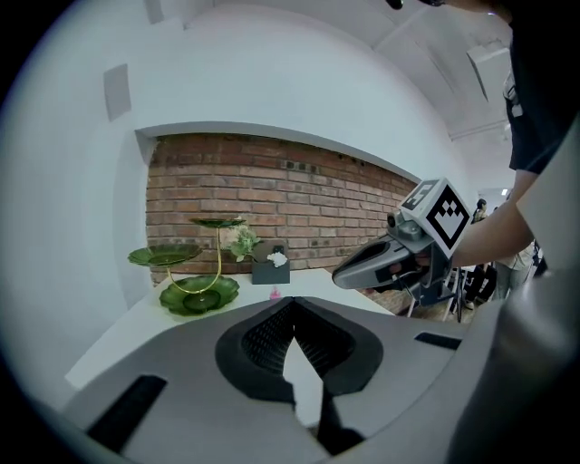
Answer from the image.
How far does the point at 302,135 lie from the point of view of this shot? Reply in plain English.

The camera's distance to the point at 302,135 comes out to 55.6cm.

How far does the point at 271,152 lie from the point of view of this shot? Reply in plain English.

The camera's distance to the point at 271,152 comes out to 63.4cm.

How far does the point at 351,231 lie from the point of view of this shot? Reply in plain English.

The camera's distance to the point at 351,231 comes out to 81.3cm.

